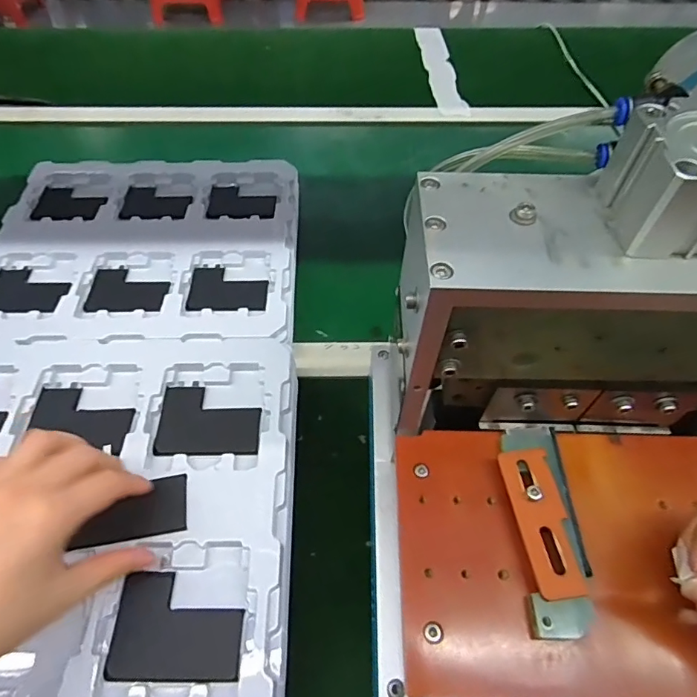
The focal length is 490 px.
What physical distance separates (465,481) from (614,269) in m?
0.148

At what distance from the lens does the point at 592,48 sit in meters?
0.980

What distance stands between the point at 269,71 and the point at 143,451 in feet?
2.624

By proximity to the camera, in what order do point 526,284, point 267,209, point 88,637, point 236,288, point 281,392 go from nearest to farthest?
1. point 526,284
2. point 88,637
3. point 281,392
4. point 236,288
5. point 267,209

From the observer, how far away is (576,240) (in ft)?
0.719

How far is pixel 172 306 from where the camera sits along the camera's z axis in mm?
467

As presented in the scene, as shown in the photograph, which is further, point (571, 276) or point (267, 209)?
point (267, 209)

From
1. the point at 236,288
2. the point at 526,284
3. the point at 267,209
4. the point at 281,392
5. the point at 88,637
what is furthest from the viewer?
the point at 267,209

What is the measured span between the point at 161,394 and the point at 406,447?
202 mm

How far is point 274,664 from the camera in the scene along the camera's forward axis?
0.288 m

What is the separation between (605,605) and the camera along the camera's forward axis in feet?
0.917

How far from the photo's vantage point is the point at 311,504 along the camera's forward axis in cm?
39.8

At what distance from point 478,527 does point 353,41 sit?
3.203 feet

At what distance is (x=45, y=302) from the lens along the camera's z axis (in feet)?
1.547

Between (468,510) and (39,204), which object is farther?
(39,204)

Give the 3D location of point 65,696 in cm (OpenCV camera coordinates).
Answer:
(-15.7, 19.2, 27.0)

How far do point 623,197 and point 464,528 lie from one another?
7.53 inches

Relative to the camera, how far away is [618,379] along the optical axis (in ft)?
0.883

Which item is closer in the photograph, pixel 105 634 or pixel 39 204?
pixel 105 634

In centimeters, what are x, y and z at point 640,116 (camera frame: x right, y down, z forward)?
(12.2, -9.8, 20.7)

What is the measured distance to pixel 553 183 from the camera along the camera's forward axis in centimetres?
24.2

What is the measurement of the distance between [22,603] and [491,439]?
0.871 ft

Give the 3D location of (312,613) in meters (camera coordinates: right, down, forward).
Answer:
(-0.026, 0.190, 0.354)
